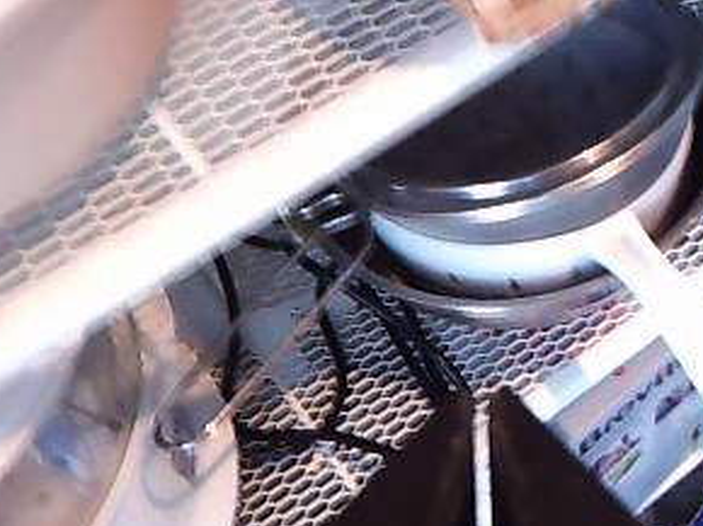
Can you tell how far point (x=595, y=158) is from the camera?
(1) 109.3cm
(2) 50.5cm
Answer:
2
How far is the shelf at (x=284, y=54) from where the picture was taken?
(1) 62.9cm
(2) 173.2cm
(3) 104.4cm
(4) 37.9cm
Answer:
4
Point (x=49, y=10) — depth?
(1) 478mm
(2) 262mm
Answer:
2
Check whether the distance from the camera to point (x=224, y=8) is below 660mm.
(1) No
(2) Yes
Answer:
2
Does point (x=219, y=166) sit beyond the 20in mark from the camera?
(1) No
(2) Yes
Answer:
1
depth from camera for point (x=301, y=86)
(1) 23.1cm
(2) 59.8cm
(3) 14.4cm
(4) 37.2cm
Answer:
4
